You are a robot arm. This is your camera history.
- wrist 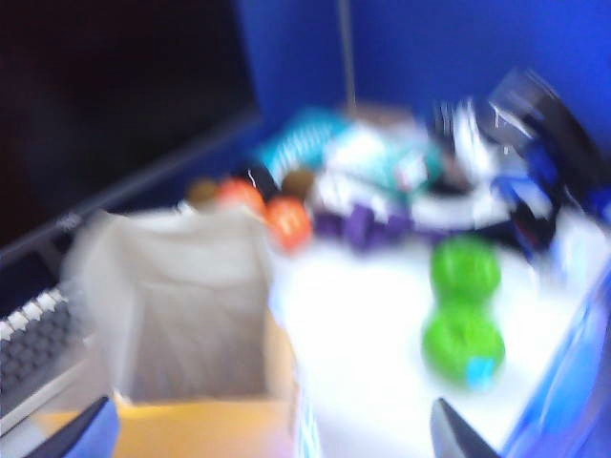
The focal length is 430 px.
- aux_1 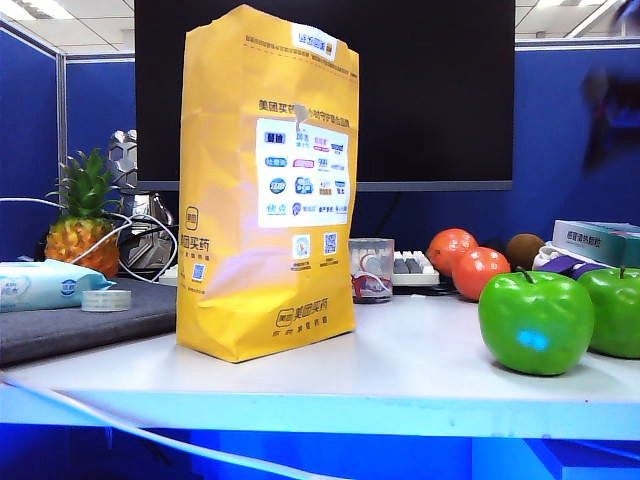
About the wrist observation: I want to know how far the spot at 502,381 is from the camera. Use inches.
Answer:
17.8 inches
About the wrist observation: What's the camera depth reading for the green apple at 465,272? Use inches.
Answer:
19.5 inches
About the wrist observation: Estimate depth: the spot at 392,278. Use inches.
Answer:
23.4 inches
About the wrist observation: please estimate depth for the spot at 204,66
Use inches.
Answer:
21.3 inches
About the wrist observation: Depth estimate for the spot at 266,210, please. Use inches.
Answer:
25.5 inches
